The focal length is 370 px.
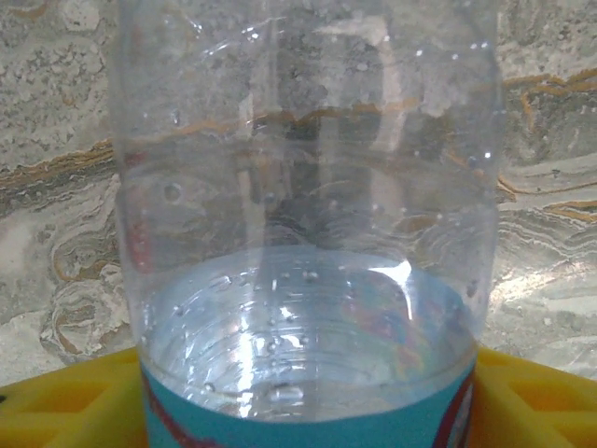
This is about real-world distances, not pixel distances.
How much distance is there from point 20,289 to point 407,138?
0.439ft

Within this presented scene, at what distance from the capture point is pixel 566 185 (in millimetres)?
111

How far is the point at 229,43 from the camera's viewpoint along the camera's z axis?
0.10 m

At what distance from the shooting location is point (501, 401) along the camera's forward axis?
63 millimetres

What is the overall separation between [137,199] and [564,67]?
13.1 centimetres

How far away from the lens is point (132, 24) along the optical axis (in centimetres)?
10.1

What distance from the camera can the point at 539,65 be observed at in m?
0.10

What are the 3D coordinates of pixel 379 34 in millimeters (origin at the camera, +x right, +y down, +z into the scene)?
(21, -53, 101)

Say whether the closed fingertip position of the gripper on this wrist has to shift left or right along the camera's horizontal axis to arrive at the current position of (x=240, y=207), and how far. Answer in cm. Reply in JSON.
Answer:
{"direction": "left", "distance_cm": 2.1}

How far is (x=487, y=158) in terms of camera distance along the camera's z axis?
109 mm

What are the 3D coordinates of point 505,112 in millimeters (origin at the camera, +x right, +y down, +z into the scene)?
(59, -33, 106)

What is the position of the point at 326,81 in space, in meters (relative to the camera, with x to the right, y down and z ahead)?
(0.007, -0.041, 0.104)

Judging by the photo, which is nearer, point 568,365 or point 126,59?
point 126,59

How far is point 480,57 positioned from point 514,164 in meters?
0.03

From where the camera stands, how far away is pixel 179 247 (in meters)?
0.12

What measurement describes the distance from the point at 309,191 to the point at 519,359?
0.224 ft

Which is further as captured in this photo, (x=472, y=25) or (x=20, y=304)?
(x=20, y=304)

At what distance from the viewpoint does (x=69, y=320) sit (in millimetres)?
123

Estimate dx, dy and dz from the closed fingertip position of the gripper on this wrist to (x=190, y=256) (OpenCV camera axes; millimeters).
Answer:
(-37, -25, 22)

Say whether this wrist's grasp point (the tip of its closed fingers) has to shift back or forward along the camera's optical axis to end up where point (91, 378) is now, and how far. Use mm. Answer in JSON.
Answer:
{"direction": "back", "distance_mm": 22}

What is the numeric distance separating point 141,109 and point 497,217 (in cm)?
11.2

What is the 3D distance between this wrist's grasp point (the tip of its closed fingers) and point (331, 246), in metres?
0.04

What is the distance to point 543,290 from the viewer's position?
0.391ft

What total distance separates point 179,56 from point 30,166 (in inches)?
2.26
